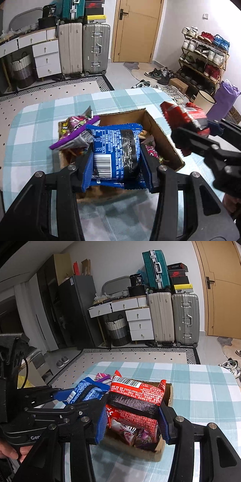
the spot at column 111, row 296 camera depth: 1.78 metres
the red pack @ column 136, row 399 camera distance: 0.09 metres
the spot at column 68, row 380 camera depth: 1.42 metres
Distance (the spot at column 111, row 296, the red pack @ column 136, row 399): 2.06 metres
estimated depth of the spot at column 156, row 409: 0.09 metres
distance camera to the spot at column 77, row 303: 1.68 metres
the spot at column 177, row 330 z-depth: 1.36 metres
